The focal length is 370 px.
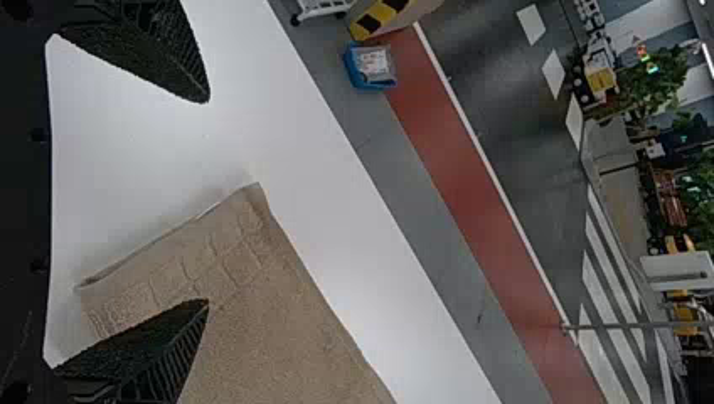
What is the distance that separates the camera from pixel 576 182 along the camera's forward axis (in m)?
5.10

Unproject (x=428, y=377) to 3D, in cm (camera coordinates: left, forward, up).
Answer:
(-8.9, 45.1, -22.1)

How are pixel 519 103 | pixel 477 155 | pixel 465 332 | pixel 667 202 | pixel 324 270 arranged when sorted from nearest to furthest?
pixel 324 270, pixel 465 332, pixel 477 155, pixel 519 103, pixel 667 202

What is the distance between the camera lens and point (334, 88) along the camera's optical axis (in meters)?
1.81

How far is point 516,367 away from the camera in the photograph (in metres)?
2.33

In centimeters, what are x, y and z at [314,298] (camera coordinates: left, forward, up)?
(4.2, 35.8, -9.7)

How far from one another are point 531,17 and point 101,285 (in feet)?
24.36

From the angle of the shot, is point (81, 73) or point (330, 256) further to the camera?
point (330, 256)

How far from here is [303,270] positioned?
359 millimetres

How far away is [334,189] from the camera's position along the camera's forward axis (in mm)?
427

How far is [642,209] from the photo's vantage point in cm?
906.4

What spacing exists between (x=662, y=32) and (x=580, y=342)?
11.89 metres

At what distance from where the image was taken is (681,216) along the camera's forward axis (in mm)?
8364

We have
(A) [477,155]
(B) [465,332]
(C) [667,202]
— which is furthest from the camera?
(C) [667,202]

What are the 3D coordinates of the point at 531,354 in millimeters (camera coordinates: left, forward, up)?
(-1224, 2546, -1084)

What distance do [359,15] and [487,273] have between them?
5.785 feet

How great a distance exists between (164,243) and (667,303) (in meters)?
8.99

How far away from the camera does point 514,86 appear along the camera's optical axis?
423.3 cm

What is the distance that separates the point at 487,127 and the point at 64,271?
10.912 feet

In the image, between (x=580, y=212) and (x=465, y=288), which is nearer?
(x=465, y=288)

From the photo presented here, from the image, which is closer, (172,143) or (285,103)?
(172,143)

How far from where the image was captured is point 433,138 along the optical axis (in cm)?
241.2

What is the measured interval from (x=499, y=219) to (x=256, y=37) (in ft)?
8.88
